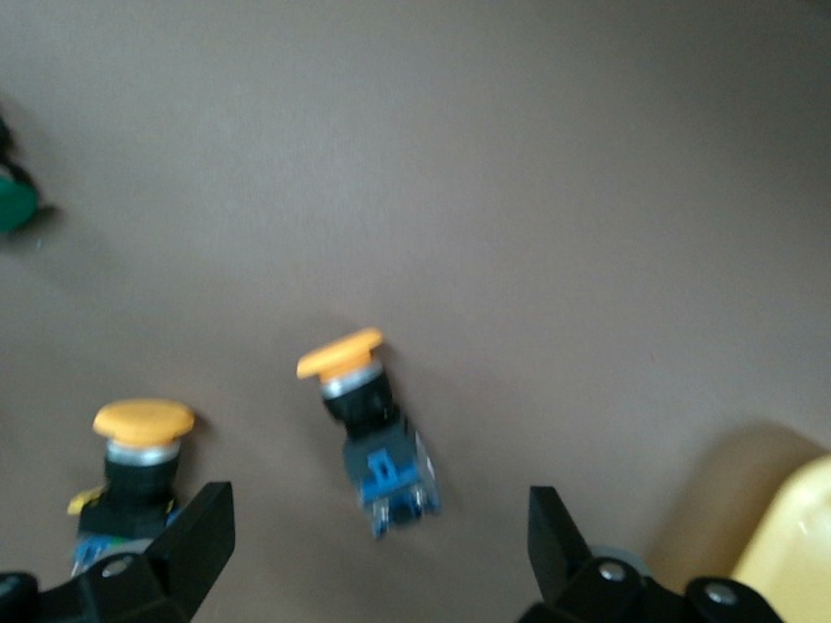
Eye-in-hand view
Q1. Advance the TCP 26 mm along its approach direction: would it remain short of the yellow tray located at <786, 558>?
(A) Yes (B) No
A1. (A)

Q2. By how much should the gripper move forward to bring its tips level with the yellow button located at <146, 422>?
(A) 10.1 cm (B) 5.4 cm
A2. (B)

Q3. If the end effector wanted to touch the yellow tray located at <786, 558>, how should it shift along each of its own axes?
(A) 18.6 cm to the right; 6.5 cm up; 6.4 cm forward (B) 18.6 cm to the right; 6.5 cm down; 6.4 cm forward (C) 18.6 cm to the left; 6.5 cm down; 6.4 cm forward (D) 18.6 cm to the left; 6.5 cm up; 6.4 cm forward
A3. (B)

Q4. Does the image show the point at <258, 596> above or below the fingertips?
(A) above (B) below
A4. (B)

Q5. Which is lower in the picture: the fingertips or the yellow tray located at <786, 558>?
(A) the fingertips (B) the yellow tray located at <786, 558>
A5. (B)

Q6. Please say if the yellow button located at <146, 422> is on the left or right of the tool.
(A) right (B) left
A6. (B)

